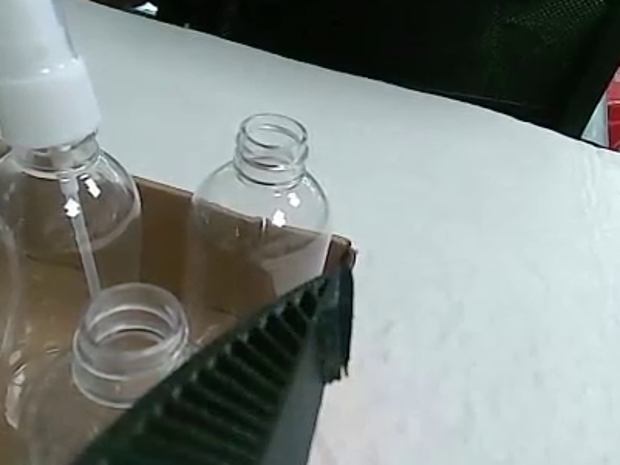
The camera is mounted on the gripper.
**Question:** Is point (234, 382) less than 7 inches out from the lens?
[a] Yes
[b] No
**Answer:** [a]

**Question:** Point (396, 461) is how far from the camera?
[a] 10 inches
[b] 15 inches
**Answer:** [a]

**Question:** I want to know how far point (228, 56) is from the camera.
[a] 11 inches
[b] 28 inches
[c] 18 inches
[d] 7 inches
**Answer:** [c]

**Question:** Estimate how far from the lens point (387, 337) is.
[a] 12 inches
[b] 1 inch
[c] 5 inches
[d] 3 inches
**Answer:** [a]

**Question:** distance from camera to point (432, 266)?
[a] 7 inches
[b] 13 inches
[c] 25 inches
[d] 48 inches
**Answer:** [b]

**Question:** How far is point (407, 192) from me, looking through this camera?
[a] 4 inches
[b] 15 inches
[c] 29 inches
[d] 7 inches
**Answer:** [b]

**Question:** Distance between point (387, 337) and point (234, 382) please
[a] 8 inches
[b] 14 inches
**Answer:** [a]

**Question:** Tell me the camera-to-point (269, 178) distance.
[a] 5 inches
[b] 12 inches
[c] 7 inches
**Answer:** [c]

